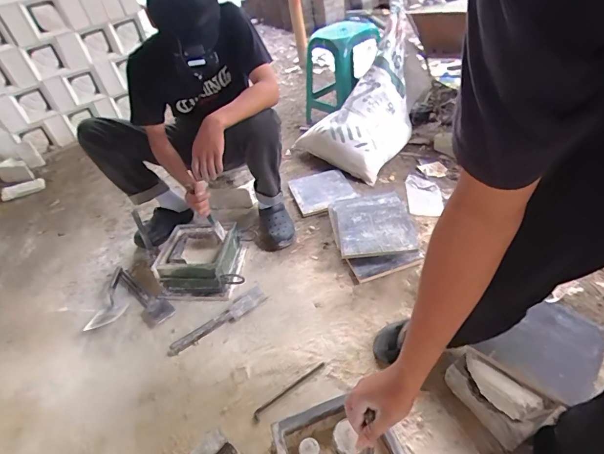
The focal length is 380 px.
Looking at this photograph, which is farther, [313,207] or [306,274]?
[313,207]

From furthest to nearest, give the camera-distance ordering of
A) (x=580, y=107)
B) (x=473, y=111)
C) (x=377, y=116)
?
(x=377, y=116) > (x=473, y=111) > (x=580, y=107)

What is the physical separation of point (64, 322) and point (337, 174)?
115.0cm

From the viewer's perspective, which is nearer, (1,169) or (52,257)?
(52,257)

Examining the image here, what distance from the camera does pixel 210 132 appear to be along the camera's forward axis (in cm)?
99.8

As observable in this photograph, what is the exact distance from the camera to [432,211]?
4.976 feet

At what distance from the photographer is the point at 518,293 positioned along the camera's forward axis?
58.3 centimetres

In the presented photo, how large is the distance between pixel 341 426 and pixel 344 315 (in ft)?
1.30

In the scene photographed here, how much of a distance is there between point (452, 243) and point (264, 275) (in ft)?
2.98

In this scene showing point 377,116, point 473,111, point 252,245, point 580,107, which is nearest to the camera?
point 580,107

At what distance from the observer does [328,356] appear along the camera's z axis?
1.05m

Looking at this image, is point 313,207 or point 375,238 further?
point 313,207

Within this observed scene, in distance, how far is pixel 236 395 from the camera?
3.229ft

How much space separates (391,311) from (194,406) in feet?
1.99

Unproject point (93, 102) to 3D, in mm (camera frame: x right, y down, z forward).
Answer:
(-1107, -659, 1990)

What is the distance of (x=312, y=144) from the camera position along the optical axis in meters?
1.81

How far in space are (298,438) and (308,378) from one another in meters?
0.20

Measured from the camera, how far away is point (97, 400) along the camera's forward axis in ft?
3.29

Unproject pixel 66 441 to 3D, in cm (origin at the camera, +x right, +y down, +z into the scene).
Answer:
(-57.8, 52.5, 92.3)

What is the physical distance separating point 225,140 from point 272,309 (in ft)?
1.73

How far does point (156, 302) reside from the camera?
1.20 metres

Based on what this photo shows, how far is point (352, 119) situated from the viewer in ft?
5.49

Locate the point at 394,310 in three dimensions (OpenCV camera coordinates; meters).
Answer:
(0.280, 0.252, 1.137)
